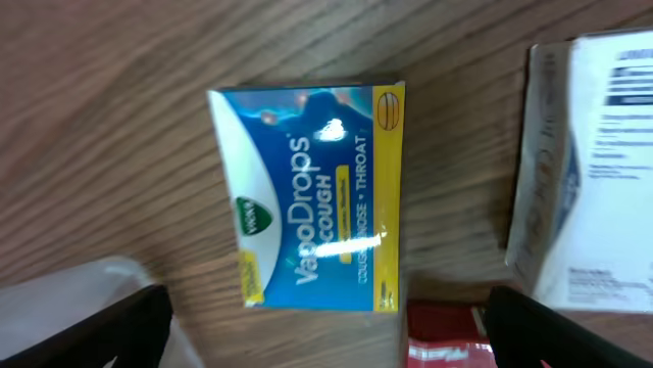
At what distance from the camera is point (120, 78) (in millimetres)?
174

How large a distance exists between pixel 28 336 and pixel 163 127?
22.2 centimetres

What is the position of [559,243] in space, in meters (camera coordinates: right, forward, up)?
(0.094, 0.131, -0.024)

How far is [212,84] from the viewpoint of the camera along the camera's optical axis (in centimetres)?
16.8

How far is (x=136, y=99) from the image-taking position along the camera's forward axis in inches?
6.96

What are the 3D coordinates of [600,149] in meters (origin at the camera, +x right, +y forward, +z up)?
(0.100, 0.118, 0.012)

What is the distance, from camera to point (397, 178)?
13.9 cm

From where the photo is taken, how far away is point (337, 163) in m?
0.139

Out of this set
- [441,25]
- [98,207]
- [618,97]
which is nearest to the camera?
[618,97]

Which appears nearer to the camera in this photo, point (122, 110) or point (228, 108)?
point (228, 108)

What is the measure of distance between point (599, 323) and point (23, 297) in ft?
1.246

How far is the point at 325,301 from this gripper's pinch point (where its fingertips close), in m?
0.077

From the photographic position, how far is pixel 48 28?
0.170 meters

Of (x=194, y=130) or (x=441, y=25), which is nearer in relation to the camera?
(x=441, y=25)

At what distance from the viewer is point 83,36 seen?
16.9cm

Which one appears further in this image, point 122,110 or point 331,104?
point 122,110

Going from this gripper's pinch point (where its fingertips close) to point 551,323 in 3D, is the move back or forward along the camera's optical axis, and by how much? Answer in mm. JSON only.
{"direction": "back", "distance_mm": 26}

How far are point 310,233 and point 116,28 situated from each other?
0.142 metres

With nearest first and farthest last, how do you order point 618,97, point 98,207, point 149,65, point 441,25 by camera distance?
point 618,97 < point 441,25 < point 149,65 < point 98,207

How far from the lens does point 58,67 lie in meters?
0.177

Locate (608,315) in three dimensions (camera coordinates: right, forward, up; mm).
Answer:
(155, 179, -72)

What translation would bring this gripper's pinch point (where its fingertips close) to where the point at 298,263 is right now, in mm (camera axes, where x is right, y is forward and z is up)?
(-12, 65, -4)

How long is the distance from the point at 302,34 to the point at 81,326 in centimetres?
13.7

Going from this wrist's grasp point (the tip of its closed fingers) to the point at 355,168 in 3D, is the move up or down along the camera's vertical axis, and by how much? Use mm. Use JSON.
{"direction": "up", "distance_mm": 41}

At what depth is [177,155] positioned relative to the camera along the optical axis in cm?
18.5

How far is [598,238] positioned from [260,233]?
14.0 centimetres

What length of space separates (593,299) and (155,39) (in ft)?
0.762
